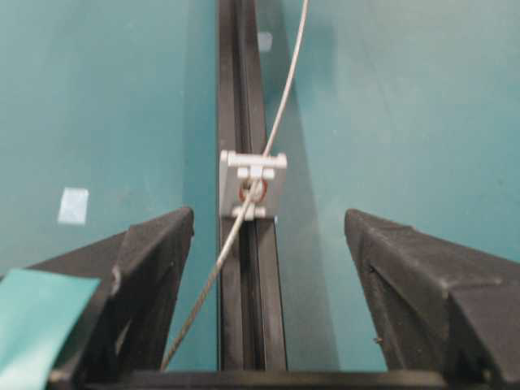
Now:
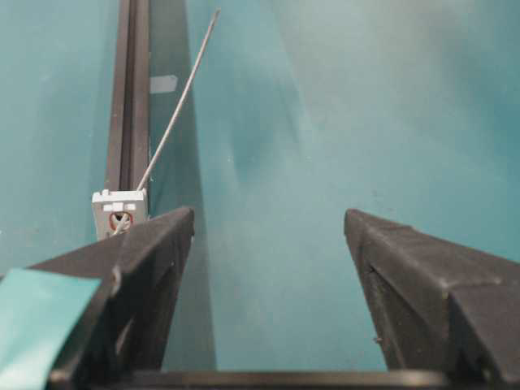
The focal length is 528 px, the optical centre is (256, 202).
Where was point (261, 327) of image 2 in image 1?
hidden
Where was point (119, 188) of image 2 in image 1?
[237, 150]
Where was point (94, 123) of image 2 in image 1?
[186, 80]
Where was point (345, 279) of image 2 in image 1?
hidden
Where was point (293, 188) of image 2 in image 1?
[411, 168]
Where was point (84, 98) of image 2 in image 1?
[173, 52]
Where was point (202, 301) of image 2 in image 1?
[319, 289]
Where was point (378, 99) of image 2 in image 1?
[496, 75]
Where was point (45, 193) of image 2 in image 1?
[136, 154]
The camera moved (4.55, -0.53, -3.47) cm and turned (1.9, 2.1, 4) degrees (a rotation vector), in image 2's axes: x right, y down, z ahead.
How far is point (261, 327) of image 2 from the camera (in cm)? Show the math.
In image 1: hidden, so can't triangulate
Depth ≈ 24.2 cm
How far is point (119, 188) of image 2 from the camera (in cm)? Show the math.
In image 1: (237, 150)
Lens distortion: small
With the camera's turn undone = (237, 150) rotated by (-1.9, -2.1, -4) degrees = (215, 170)
Parallax in x = 215 - 119 = 96 px
Pixels from centre = 215 - 256 = -41 px
Depth = (focal length * move right - pixels from centre * move ahead) / parallax = (528 * 4.55 - (-41) * (-3.47)) / 96 = (2402.4 - 142.27) / 96 = 2260.13 / 96 = 23.5 cm
